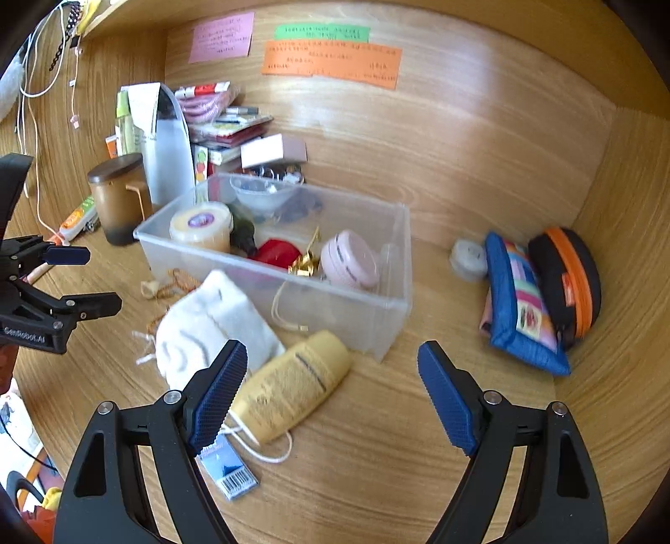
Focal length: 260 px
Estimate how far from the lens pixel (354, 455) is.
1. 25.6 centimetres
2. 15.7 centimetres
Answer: 2
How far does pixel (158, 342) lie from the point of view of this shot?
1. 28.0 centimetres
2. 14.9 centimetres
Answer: 2
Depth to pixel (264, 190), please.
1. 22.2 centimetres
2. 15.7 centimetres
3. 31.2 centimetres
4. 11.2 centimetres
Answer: 3
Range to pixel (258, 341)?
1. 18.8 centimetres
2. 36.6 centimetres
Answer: 1
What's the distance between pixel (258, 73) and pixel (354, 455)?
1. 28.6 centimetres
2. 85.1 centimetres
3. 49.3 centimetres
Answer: 3
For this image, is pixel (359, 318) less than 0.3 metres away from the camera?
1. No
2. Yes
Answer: 2
